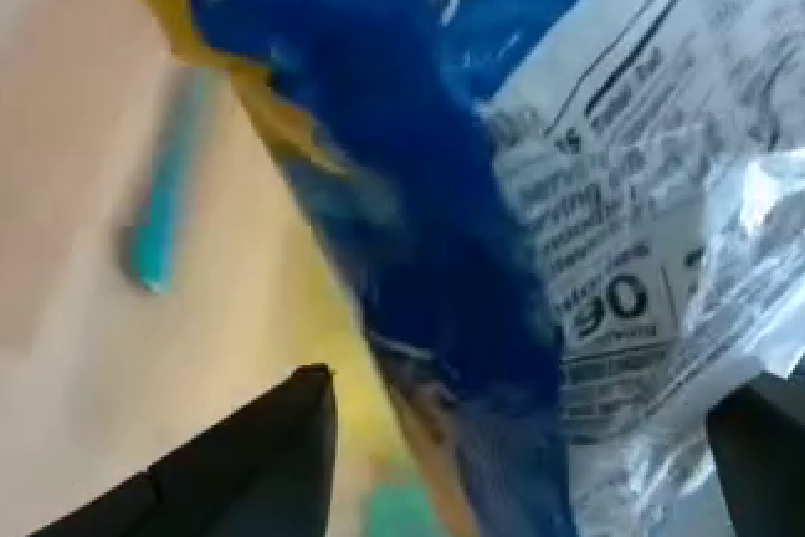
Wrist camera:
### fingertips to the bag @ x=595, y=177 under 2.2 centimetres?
nope

